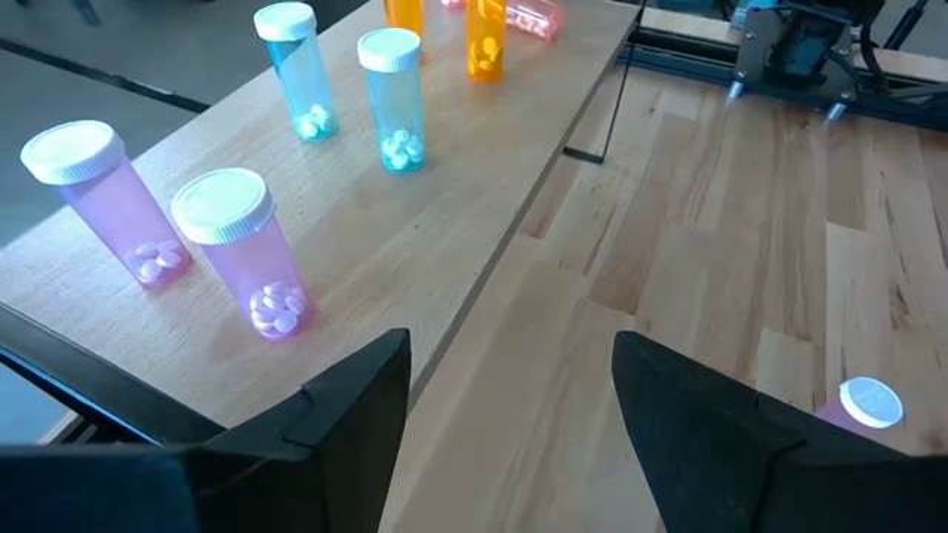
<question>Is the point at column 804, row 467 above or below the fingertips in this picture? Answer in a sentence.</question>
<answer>In the picture, the point at column 804, row 467 is below the fingertips.</answer>
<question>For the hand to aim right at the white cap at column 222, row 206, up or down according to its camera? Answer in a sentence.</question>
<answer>It has to go up to point at the white cap at column 222, row 206.</answer>
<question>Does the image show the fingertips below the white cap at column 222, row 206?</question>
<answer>Yes.</answer>
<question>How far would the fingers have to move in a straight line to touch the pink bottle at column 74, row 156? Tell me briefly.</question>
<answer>6 inches.</answer>
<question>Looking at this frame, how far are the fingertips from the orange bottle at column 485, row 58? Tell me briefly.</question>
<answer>Roughly 9 inches.</answer>
